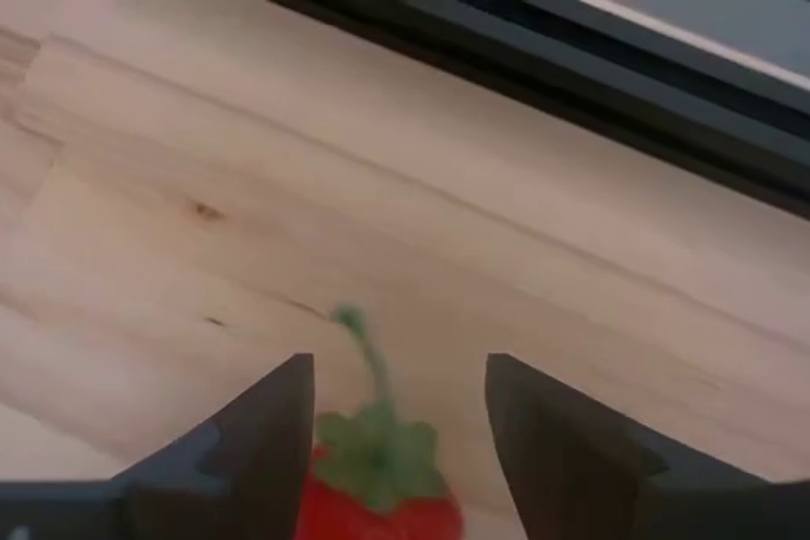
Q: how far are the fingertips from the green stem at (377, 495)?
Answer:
3.7 cm
